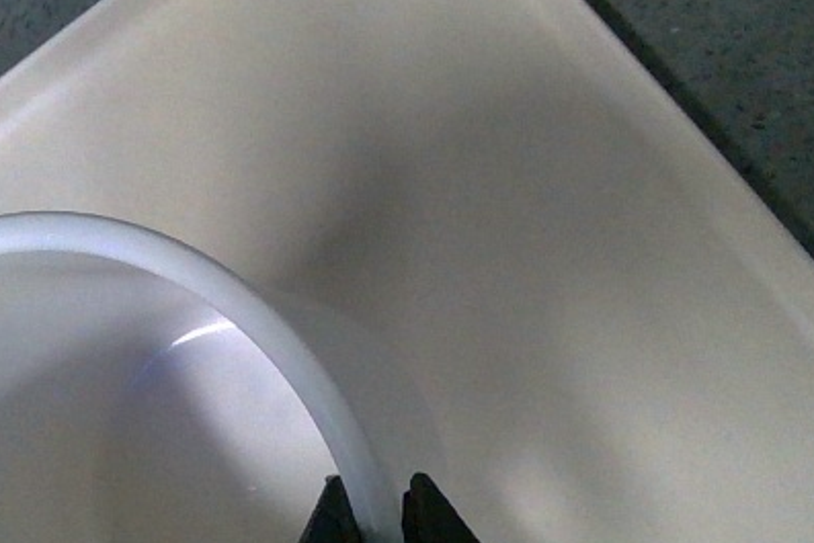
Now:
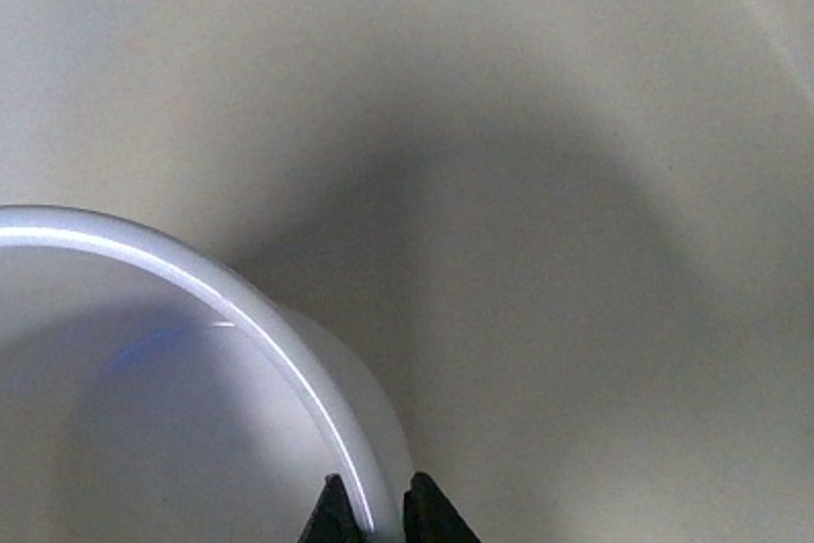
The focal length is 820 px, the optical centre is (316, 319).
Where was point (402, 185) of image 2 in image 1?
[383, 288]
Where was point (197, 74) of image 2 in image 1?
[207, 221]
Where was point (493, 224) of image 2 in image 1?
[458, 309]
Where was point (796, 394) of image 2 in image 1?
[711, 408]
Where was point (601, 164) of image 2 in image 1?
[535, 252]
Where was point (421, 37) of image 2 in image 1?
[380, 171]
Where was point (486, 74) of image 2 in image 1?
[436, 193]
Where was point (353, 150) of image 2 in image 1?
[341, 265]
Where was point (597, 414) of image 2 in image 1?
[563, 447]
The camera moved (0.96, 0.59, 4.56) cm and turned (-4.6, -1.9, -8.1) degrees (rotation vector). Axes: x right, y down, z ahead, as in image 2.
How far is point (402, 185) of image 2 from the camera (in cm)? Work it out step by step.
In image 1: (383, 288)
Lens distortion: small
Without the rotation = (383, 288) rotated by (4.6, 1.9, 8.1) degrees = (419, 234)
Disparity in y = 234 - 185 = 49 px
Pixels from centre = 234 - 319 = -85 px
Depth = (focal length * move down - pixels from centre * move ahead) / disparity = (820 * 0.59 - (-85) * 4.56) / 49 = (483.8 - (-387.6)) / 49 = 871.4 / 49 = 17.8 cm
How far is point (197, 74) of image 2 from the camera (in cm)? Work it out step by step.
In image 1: (207, 221)
Lens distortion: small
Without the rotation = (207, 221) rotated by (4.6, 1.9, 8.1) degrees = (253, 141)
Disparity in y = 141 - 74 = 67 px
Pixels from centre = 141 - 319 = -178 px
Depth = (focal length * move down - pixels from centre * move ahead) / disparity = (820 * 0.59 - (-178) * 4.56) / 67 = (483.8 - (-811.68)) / 67 = 1295.48 / 67 = 19.3 cm
